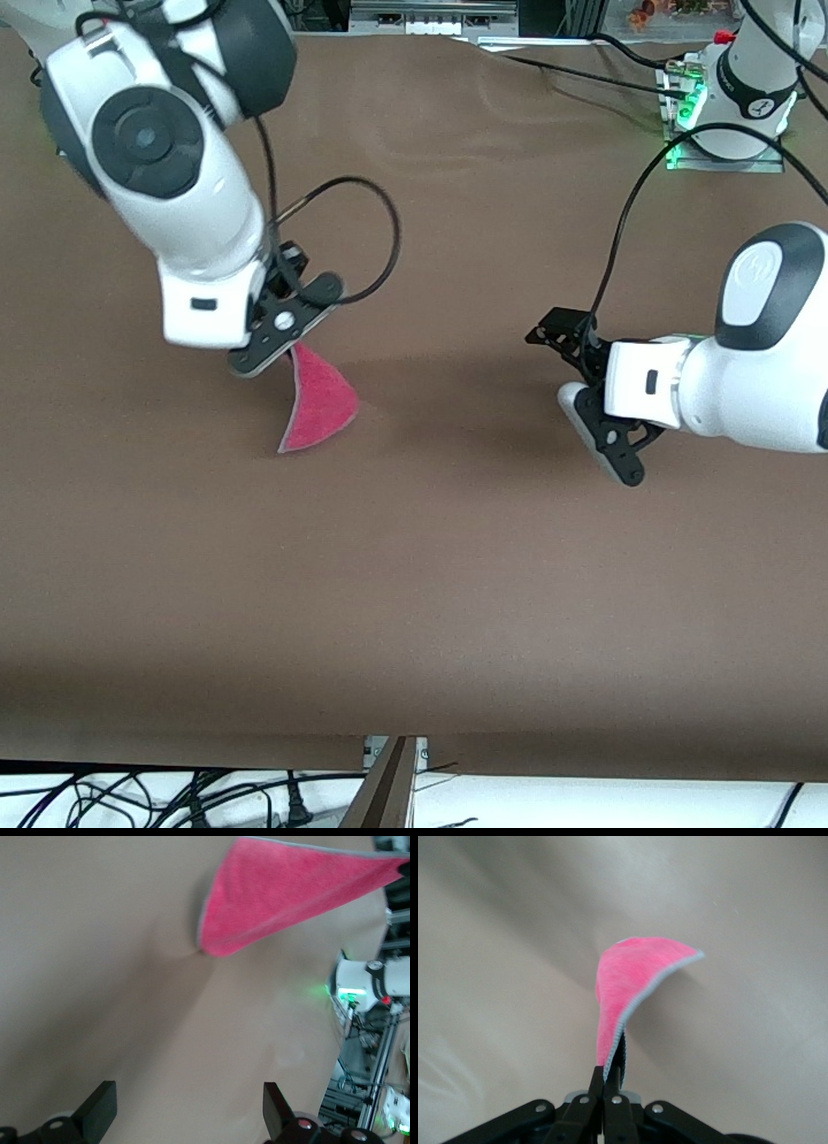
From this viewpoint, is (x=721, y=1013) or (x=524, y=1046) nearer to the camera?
(x=721, y=1013)

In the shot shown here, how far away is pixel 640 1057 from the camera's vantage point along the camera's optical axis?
494mm

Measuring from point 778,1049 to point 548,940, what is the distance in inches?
18.70

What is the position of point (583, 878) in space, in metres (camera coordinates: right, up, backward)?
(-0.072, 0.196, -0.428)

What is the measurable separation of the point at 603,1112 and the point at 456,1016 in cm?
51.6

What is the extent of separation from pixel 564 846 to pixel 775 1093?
60.3 centimetres

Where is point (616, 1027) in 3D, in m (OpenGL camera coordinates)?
(-0.008, -0.033, -0.227)

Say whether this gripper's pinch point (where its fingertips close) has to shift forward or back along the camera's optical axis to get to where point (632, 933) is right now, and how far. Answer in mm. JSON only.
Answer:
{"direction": "forward", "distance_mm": 277}

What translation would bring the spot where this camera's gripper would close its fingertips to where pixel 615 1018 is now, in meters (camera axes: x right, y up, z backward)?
(0.002, 0.033, -0.076)

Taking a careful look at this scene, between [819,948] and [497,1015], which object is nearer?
[819,948]

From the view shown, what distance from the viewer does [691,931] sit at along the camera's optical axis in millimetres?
431

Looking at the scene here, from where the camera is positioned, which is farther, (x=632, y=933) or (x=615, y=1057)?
(x=632, y=933)

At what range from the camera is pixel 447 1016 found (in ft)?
1.69

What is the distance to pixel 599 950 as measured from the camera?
1.490 feet

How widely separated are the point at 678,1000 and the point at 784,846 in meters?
0.30

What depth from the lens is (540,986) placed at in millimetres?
480

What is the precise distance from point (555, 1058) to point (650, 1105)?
43.6cm

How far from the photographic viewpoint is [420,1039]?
1.754 feet

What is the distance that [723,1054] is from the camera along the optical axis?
47.5 cm

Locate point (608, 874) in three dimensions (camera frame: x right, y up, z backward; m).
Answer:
(-0.027, 0.199, -0.423)

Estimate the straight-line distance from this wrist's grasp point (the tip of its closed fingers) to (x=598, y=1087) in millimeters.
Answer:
33

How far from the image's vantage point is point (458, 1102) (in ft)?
1.85

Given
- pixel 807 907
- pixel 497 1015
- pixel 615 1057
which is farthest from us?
pixel 497 1015

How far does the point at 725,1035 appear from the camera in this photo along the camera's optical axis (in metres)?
0.47

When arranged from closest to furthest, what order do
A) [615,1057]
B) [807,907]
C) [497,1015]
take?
[615,1057], [807,907], [497,1015]

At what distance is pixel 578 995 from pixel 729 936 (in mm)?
293

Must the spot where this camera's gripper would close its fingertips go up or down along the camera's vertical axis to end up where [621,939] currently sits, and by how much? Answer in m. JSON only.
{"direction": "up", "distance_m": 0.152}
